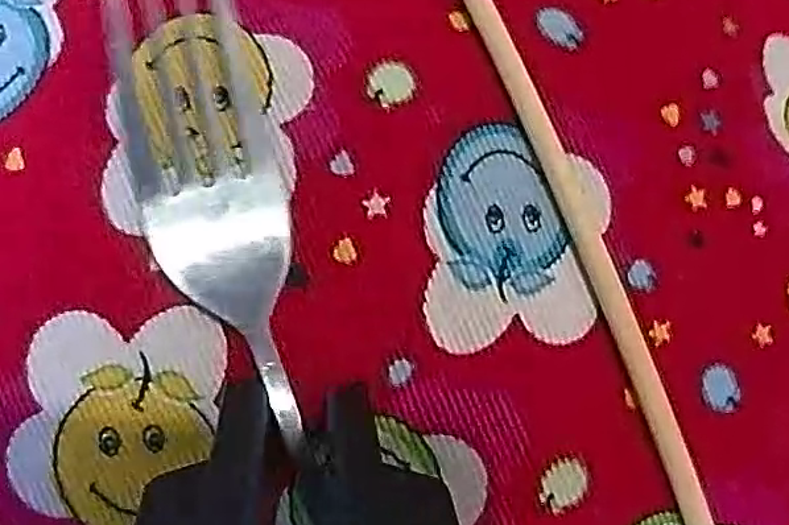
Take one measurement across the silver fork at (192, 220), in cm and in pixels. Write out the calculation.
Physical size ≈ 2.5 cm
Opposite edges: (139, 232), (289, 199)
Size in pixels = √((289 − 139)² + (232 − 199)²) = 154 px
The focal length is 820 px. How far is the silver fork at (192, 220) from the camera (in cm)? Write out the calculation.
Distance = focal length × physical size ÷ size in pixels = 820 × 2.5 ÷ 154 = 13.3 cm
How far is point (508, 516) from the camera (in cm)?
12.3
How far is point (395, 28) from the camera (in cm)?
14.6
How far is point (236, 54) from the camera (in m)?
0.140
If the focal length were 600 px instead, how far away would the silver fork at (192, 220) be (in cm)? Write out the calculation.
Distance = focal length × physical size ÷ size in pixels = 600 × 2.5 ÷ 154 = 9.7 cm
